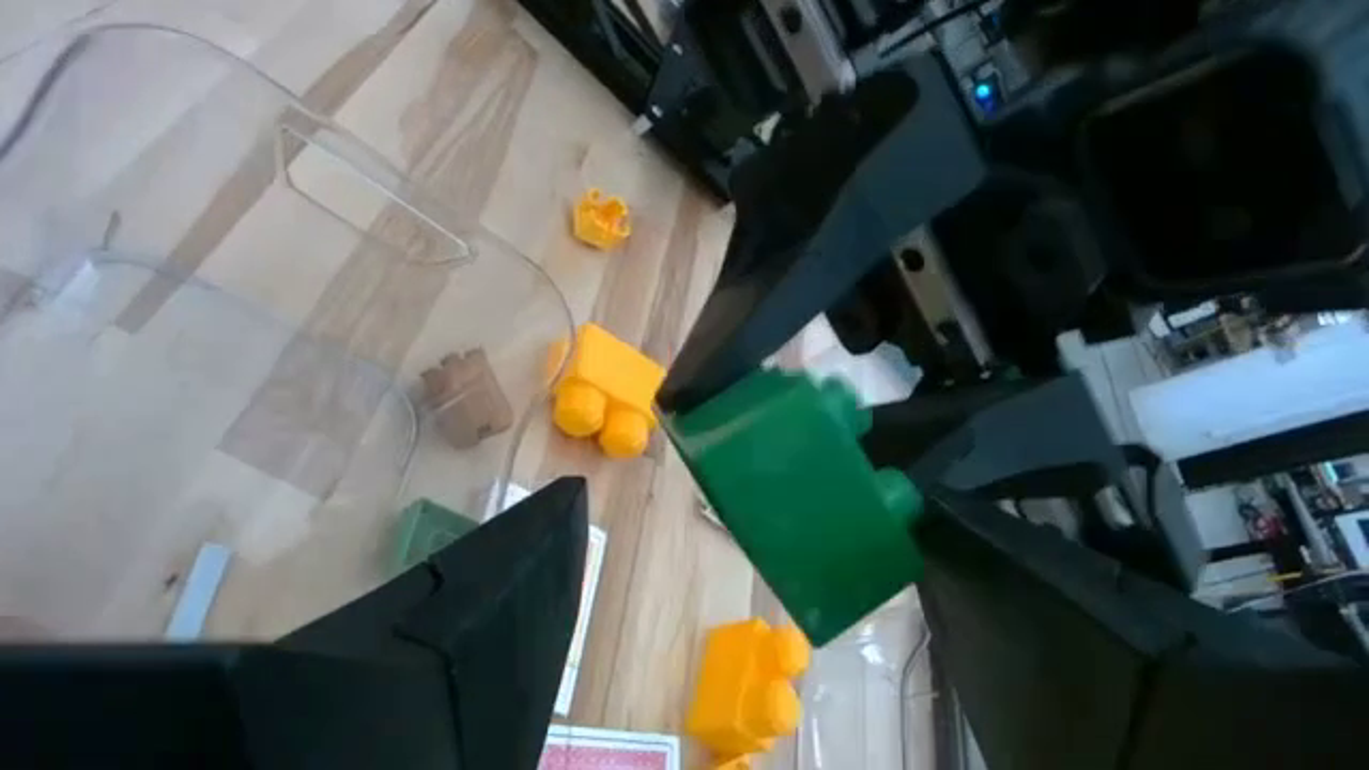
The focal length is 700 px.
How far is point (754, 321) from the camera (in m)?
0.120
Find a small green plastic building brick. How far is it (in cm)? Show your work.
Position in the image: (820, 512)
Edges: (736, 537), (865, 457)
Span in the image = sqrt((865 - 736)**2 + (537 - 457)**2) = 152 px
Physical span ~ 2.1 cm
Depth = focal length * physical span / span in the image = 700 * 2.1 / 152 = 9.7 cm
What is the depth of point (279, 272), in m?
0.312
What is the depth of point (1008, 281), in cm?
16.5
